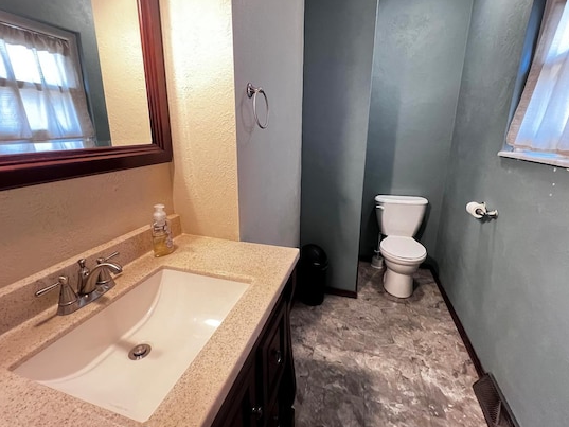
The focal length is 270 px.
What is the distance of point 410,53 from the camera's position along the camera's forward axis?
227 centimetres

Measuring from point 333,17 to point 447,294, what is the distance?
226 cm

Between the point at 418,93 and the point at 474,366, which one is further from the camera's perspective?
the point at 418,93

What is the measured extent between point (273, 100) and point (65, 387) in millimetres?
1259

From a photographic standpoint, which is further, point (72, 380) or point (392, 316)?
point (392, 316)

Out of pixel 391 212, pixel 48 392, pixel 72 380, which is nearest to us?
pixel 48 392

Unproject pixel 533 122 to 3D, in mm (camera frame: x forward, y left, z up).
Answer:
(1238, -1148, 427)

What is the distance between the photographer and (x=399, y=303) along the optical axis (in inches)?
88.2

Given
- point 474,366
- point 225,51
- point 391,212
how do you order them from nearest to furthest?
point 225,51 < point 474,366 < point 391,212

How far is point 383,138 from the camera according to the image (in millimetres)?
2526

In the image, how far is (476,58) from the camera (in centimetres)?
190

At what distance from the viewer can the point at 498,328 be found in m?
1.41

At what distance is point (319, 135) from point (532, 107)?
1.17 meters

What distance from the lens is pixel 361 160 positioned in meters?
1.96

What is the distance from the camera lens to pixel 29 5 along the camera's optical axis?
0.61m

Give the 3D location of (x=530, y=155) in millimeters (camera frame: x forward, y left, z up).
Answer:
(1218, -1107, 269)

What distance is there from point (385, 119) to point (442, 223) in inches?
42.6

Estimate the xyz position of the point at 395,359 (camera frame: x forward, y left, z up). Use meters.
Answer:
(1.70, -0.68, -0.89)

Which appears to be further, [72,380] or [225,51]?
[225,51]

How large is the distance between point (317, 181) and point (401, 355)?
1.28m

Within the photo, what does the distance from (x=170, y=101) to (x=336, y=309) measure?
186 cm

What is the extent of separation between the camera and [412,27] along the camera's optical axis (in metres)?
2.21

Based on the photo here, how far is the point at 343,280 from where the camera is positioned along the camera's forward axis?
230 cm
